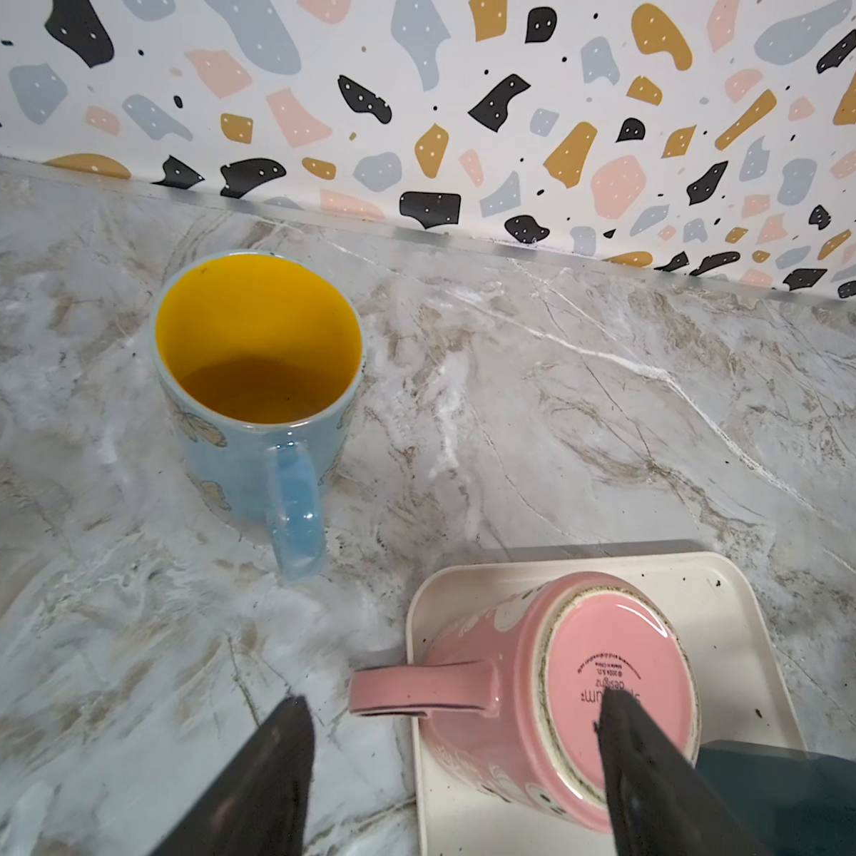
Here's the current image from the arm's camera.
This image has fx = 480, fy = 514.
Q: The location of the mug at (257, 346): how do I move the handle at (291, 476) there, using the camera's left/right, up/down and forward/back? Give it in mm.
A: Left: 43mm, up: 63mm, forward: 71mm
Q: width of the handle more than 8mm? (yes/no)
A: Yes
